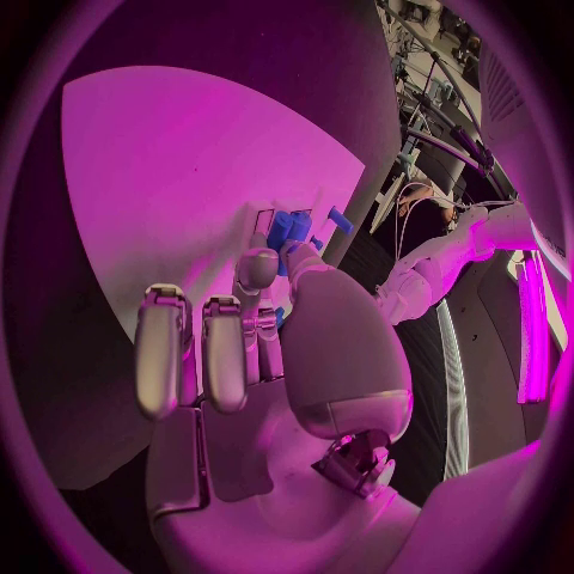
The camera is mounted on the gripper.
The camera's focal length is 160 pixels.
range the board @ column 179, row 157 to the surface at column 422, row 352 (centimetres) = 222
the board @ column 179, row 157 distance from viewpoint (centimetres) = 6
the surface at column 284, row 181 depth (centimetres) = 14
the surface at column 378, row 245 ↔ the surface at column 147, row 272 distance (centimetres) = 269
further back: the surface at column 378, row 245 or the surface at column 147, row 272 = surface at column 378, row 245
